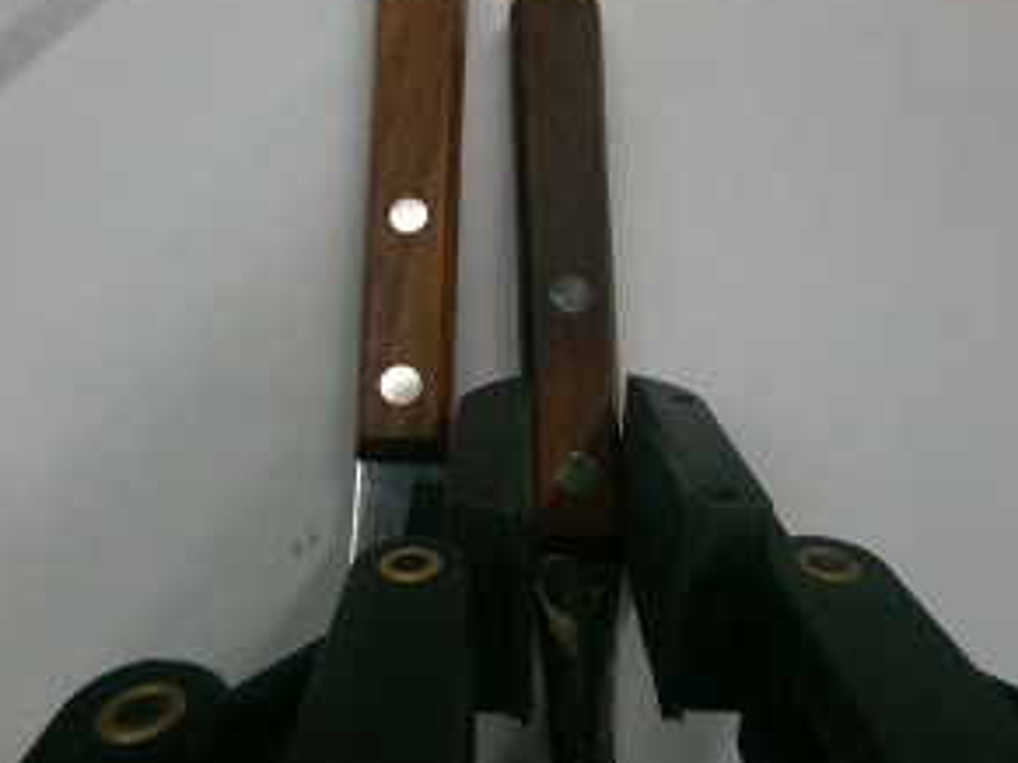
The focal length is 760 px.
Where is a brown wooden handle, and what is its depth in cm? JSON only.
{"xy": [407, 358], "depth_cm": 10.9}
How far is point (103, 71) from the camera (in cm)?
13.4
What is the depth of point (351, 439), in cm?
11.1
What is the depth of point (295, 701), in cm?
6.5
